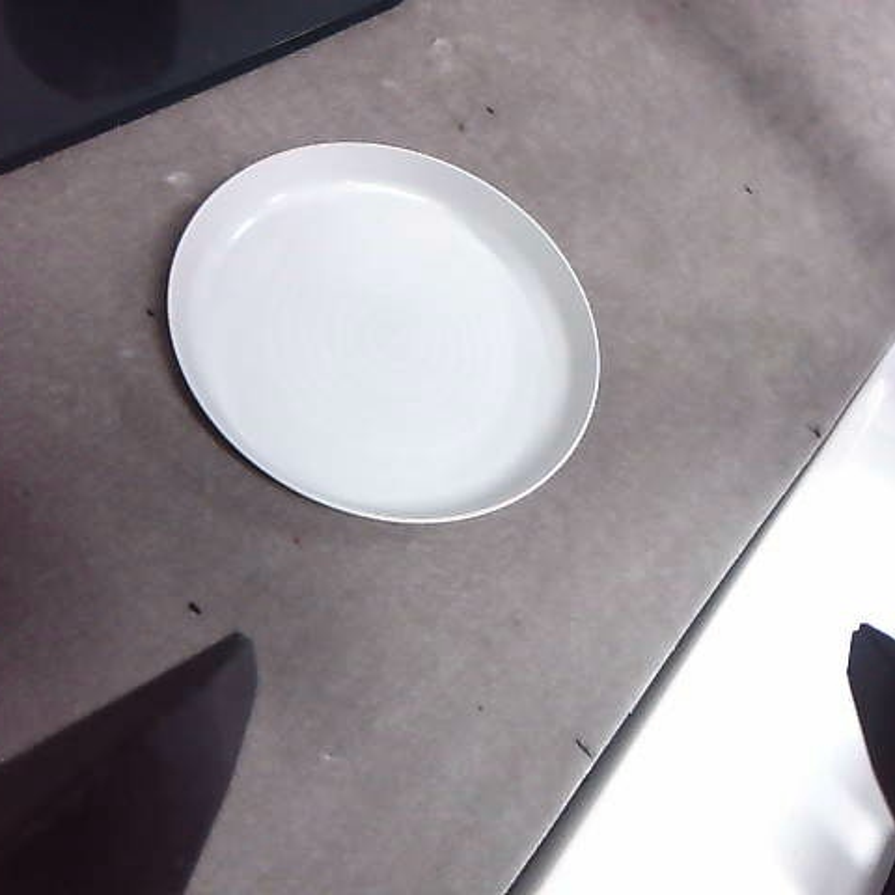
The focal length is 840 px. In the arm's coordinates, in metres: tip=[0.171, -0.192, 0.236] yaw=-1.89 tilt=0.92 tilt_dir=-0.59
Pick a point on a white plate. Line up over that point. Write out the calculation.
White plate: pixel (383, 329)
Where the gripper would land: (355, 817)
Offset right in the image ≈ -0.012 m, ignoring height (the point only appears right of the landing spot because of the viewpoint)
Offset up in the image ≈ 0.200 m
Image right, in the arm's axes = (cos(yaw), sin(yaw)) = (cos(-1.89), sin(-1.89)) = (-0.314, -0.949)
Image up, in the arm's axes = (-sin(yaw), cos(yaw)) = (0.949, -0.314)
Move = offset right · image right + offset up · image up = -0.012 · (-0.314, -0.949) + 0.200 · (0.949, -0.314) = (0.194, -0.051) m
Goal = tip + move = (0.171, -0.192) + (0.194, -0.051) = (0.365, -0.243) m
Length of the move = √(0.194² + (-0.051)²) = 0.201 m
Lined up already (within 0.02 m)? 0.201 ≥ 0.02, so no
